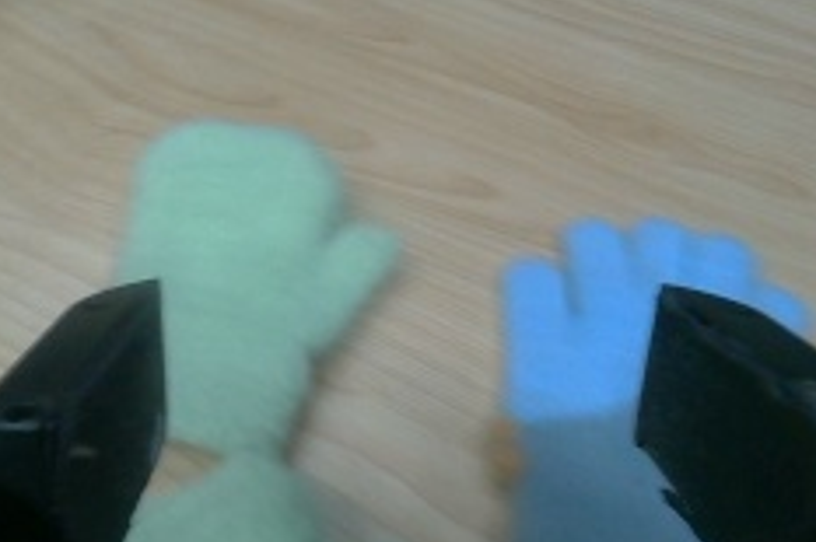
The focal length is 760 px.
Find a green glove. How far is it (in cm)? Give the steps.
Pixel: (243, 236)
Opposite edges: (129, 221), (330, 343)
Size in pixels = √((330 - 129)² + (343 - 221)²) = 235 px
Physical size ≈ 7.3 cm
Depth = focal length × physical size / size in pixels = 760 × 7.3 / 235 = 23.6 cm
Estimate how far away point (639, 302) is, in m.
0.227
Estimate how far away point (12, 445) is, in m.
0.066
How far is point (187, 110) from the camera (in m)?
0.292
